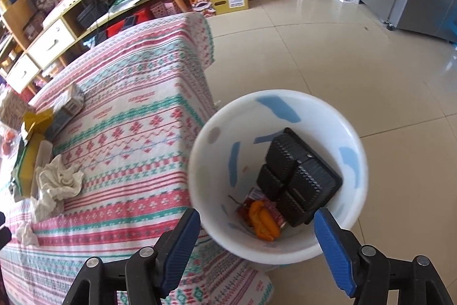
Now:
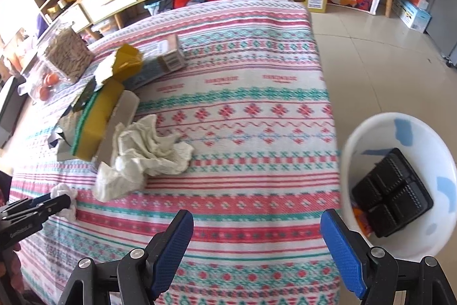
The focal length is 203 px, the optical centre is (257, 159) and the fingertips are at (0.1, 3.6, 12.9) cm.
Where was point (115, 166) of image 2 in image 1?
[39, 197]
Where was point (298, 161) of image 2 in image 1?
[146, 168]
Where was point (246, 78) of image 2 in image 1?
[117, 106]
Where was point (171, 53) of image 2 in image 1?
[69, 101]
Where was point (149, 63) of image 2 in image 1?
[57, 113]
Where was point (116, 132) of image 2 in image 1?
[37, 173]
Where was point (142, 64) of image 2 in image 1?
[52, 116]
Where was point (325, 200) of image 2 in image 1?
[168, 199]
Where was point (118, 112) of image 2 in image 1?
[39, 158]
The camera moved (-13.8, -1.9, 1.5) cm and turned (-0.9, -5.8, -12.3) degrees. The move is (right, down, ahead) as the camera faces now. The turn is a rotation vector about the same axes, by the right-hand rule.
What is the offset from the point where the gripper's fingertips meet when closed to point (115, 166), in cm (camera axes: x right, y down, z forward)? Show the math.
Match in image 1: (39, 197)
Lens distortion: too large to triangulate
Depth by eye ≈ 15.1 cm
Right of the camera ≈ -12.8 cm
Down from the camera ≈ 0.6 cm
Offset = (right, down, depth) - fingertips = (-12.8, 0.6, 15.1) - (0.1, 3.6, 12.9) = (-12.9, -3.0, 2.2) cm
If I closed now, would that point be between the fingertips? no
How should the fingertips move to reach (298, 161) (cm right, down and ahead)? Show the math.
Match in image 1: (146, 168)
Lens distortion: too large to triangulate
Depth by eye ≈ 19.3 cm
Right of the camera = (x - centre x) · depth / focal length = (298 - 257) · 19.3 / 203 = 3.9 cm
Down from the camera = (y - centre y) · depth / focal length = (161 - 159) · 19.3 / 203 = 0.2 cm
Offset = (right, down, depth) - fingertips = (3.9, 0.2, 19.3) - (0.1, 3.6, 12.9) = (3.8, -3.4, 6.4) cm
If I closed now, would that point be between the fingertips? no
